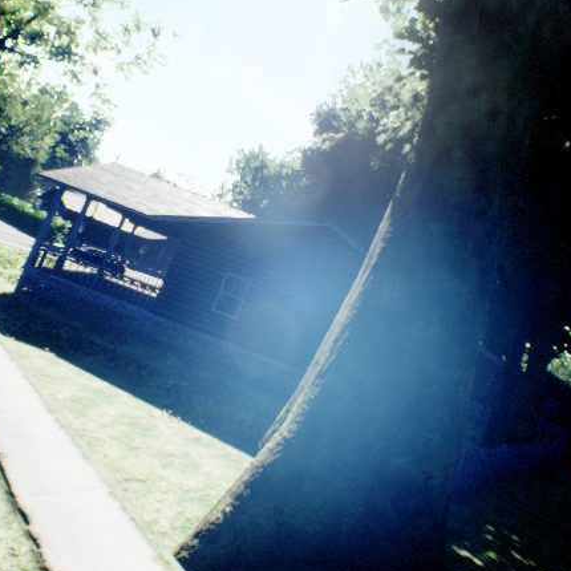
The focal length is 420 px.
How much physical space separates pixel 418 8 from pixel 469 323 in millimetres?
16596

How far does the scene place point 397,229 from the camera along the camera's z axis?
7.12 m

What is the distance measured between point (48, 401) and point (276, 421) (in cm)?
420

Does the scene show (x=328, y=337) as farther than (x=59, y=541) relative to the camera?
Yes

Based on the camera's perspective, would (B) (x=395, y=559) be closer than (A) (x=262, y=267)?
Yes

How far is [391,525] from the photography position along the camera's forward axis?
21.7 ft

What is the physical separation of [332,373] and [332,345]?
0.57 metres

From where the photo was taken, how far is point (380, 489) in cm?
660

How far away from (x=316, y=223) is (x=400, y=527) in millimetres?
11149

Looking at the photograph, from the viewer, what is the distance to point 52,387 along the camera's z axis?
29.2 feet

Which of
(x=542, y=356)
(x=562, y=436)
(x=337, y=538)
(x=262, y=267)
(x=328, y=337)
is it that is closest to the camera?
(x=337, y=538)

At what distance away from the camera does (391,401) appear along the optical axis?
21.7 ft

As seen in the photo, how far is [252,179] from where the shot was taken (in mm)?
30632

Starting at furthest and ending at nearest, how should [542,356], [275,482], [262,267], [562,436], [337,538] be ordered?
[562,436], [542,356], [262,267], [337,538], [275,482]

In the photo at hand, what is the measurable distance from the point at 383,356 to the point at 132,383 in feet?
23.3

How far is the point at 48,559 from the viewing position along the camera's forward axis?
450cm

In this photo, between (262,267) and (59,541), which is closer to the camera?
(59,541)

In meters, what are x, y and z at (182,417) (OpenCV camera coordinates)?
(-2.35, 2.98, 10.03)

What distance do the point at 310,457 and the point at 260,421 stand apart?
6.08m

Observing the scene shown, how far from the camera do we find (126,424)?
8535 millimetres

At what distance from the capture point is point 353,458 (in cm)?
643

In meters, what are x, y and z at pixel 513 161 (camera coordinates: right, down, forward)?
(3.97, -2.18, 7.24)

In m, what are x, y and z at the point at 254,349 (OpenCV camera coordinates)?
(-1.18, 2.38, 16.38)
